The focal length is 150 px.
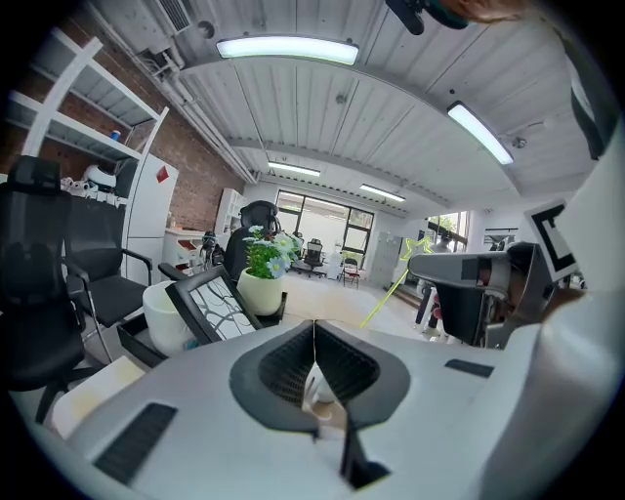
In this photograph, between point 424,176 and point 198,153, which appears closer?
point 198,153

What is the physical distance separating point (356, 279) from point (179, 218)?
4660mm

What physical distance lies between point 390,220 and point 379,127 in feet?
11.235

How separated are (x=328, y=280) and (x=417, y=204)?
3.600m

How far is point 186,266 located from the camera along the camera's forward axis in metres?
1.813

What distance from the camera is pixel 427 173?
92.70 inches

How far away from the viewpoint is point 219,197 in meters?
3.146

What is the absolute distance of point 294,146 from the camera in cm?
269.1

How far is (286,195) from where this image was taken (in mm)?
4487

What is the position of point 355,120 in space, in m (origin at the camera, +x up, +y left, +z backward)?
(1.915, -0.649, -1.711)

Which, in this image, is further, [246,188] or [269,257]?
[246,188]

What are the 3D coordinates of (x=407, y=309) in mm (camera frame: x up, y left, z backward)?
(-1363, -2200, -2905)

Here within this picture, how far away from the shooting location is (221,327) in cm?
14.2

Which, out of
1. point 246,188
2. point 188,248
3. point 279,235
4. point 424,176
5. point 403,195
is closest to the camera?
point 279,235

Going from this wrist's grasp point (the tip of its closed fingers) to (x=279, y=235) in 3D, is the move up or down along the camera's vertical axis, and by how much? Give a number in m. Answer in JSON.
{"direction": "up", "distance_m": 0.078}

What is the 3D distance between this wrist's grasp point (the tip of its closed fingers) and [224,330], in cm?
12.2

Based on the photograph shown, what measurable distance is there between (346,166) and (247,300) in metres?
3.227

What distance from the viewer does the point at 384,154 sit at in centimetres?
230.8

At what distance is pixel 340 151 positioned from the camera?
2.592 meters

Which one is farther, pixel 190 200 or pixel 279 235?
pixel 190 200

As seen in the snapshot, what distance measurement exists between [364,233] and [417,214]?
6.544 ft

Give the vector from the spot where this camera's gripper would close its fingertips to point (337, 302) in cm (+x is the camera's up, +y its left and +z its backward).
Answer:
(-14.5, -8.8, -42.6)

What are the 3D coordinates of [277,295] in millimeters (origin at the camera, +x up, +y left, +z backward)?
(-98, 73, -303)

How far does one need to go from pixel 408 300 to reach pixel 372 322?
4033 millimetres

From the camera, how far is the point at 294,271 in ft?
14.178

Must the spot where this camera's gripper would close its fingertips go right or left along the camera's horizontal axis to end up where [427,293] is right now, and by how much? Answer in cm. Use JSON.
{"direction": "right", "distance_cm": 178.0}

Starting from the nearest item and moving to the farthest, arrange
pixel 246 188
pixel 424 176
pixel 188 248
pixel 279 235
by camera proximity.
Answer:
pixel 279 235
pixel 188 248
pixel 424 176
pixel 246 188
